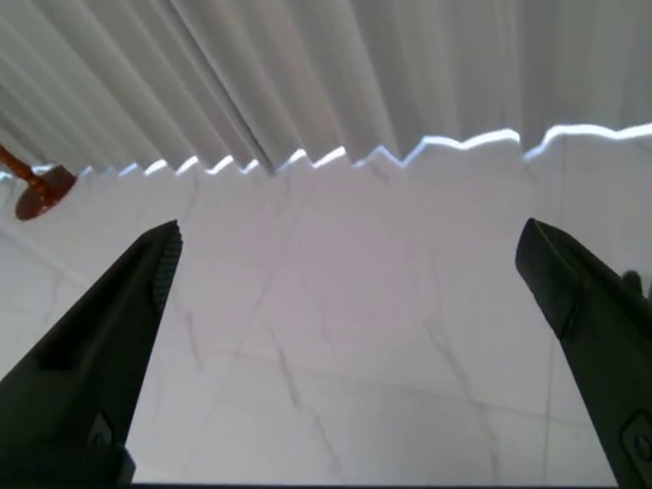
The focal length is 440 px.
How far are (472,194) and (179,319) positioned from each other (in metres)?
1.02

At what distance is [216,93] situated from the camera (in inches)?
56.12

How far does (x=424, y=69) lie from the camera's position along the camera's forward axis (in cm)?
129.6

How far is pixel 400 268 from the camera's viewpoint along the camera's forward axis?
4.183 ft

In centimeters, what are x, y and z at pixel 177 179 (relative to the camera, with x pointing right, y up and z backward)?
(-67.1, 29.0, -197.6)

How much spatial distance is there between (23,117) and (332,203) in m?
1.56

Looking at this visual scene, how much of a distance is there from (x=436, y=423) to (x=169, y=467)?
70.1 centimetres

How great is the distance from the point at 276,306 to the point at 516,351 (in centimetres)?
67.7

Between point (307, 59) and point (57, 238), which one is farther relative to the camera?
point (57, 238)

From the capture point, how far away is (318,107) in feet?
4.81

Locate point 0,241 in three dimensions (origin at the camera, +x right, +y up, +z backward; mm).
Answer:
(-1705, 18, -2247)

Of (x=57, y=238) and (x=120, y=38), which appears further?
(x=57, y=238)

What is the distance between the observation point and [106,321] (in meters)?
0.17

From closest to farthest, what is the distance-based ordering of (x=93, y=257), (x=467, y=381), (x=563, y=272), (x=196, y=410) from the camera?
1. (x=563, y=272)
2. (x=467, y=381)
3. (x=196, y=410)
4. (x=93, y=257)

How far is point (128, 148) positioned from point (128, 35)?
0.66 meters

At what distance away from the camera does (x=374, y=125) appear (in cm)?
147.8

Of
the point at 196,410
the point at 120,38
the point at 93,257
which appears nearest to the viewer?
the point at 196,410

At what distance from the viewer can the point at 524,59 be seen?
1.14m

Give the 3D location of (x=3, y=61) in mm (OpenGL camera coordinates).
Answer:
(-1291, 733, -1717)

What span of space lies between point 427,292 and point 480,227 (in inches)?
9.84

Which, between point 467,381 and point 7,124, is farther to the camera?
point 7,124

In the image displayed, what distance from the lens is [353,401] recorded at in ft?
3.55

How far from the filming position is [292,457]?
3.428 feet
